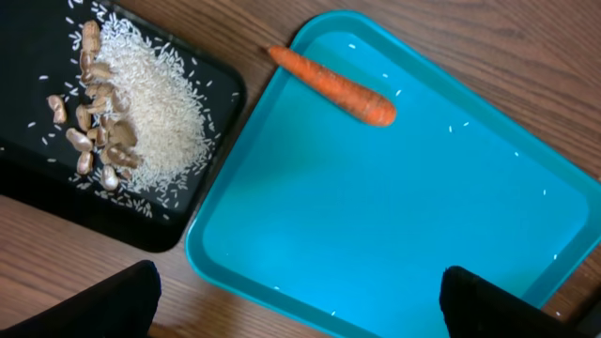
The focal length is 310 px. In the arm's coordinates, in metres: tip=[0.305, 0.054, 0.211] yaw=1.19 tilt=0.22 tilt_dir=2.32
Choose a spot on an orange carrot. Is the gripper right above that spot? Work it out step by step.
Orange carrot: at (368, 106)
Going straight down, the gripper lands at: (279, 148)
Gap right in the picture ≈ 0.078 m
Gap up in the picture ≈ 0.042 m
Picture right, in the arm's axes = (cos(yaw), sin(yaw)) = (cos(1.19), sin(1.19)) = (0.372, 0.928)
Picture up, in the arm's axes = (-sin(yaw), cos(yaw)) = (-0.928, 0.372)
Move = gap right · picture right + gap up · picture up = 0.078 · (0.372, 0.928) + 0.042 · (-0.928, 0.372) = (-0.010, 0.088) m
Target = tip + move = (0.305, 0.054) + (-0.010, 0.088) = (0.295, 0.142) m
Distance to move = √((-0.010)² + 0.088²) = 0.089 m
Lined up (within 0.02 m)? 0.089 ≥ 0.02, so no
